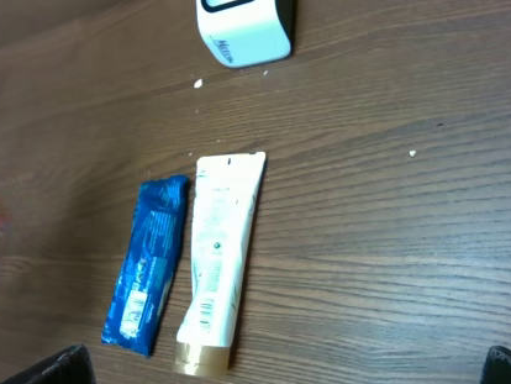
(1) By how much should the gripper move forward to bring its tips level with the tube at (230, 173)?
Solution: Approximately 12.3 inches.
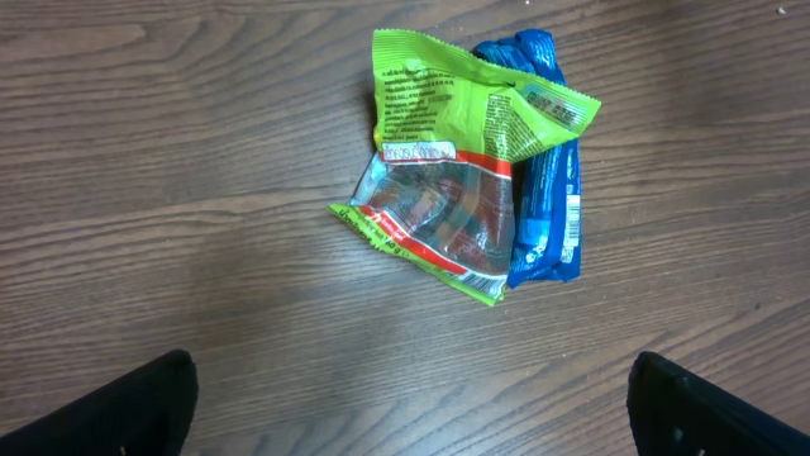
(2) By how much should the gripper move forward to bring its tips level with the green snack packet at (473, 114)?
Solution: Approximately 7.1 inches.
